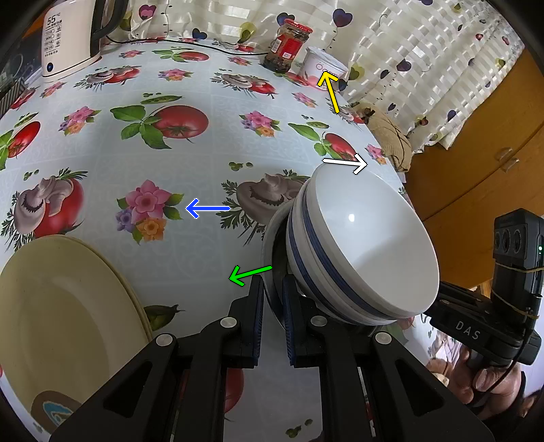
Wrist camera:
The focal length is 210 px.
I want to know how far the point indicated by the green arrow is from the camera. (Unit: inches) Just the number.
6.1
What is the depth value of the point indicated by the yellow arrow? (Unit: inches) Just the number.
14.8
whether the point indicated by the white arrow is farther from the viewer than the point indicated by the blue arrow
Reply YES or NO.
YES.
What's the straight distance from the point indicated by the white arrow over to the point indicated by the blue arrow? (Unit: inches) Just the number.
11.6
